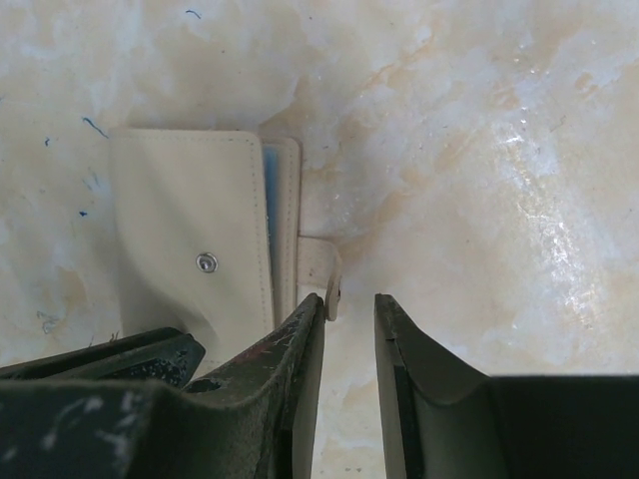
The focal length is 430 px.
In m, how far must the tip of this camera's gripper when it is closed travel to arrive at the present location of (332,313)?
0.044

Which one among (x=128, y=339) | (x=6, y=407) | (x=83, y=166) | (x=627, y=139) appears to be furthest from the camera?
(x=83, y=166)

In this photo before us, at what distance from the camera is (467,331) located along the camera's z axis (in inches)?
7.06

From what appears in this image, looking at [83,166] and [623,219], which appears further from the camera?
[83,166]

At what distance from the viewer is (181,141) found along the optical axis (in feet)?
0.548

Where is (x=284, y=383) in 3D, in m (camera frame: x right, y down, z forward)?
(-0.006, 0.027, 0.080)

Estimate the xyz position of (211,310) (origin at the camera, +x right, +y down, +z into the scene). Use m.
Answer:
(-0.045, 0.030, 0.187)

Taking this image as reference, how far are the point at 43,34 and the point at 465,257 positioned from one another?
0.205 metres

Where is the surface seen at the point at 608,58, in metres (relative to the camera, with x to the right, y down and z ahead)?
(0.106, -0.067, 0.148)

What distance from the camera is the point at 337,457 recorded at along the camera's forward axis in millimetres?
206

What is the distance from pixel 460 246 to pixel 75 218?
0.578 ft

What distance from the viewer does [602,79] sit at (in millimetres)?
150

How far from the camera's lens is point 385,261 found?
0.597 ft

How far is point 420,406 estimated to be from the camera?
5.9 cm

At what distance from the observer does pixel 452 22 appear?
15.9 centimetres

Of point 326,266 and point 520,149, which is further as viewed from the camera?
point 326,266

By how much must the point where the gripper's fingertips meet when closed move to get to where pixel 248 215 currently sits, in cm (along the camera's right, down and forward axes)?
(-3.8, -3.1, 2.0)

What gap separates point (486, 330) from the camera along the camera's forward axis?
17.7 centimetres

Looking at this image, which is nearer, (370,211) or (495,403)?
(495,403)

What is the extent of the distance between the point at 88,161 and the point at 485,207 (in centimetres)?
17.6

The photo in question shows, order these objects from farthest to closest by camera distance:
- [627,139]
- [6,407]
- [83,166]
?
[83,166], [627,139], [6,407]

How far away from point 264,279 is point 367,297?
45 mm

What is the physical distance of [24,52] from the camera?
0.662ft

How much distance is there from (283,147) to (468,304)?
0.102 m

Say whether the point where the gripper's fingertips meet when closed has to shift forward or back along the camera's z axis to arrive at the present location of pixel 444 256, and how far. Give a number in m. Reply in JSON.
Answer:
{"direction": "forward", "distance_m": 0.027}

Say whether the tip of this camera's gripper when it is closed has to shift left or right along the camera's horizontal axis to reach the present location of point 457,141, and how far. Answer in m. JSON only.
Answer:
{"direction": "right", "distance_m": 0.044}

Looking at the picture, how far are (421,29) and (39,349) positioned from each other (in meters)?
0.237
